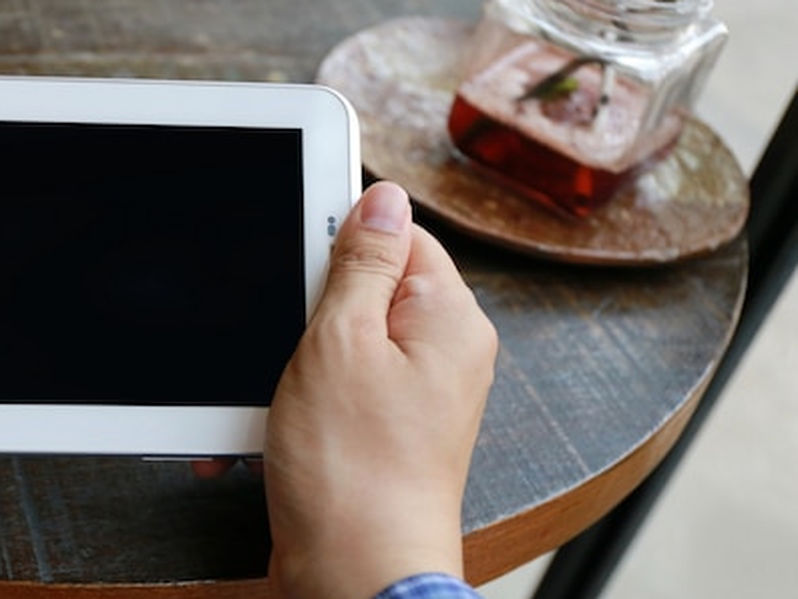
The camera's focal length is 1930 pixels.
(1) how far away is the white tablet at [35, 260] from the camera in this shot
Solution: The camera is 0.638 m from the white tablet at [35, 260].
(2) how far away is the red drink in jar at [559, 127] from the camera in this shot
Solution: The camera is 0.766 m from the red drink in jar at [559, 127].
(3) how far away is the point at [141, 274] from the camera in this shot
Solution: The camera is 0.641 m from the point at [141, 274].
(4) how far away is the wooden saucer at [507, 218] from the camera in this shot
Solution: The camera is 0.763 m from the wooden saucer at [507, 218].
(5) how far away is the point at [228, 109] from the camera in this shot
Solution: The camera is 0.658 m from the point at [228, 109].
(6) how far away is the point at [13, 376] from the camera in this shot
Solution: The camera is 0.633 m from the point at [13, 376].
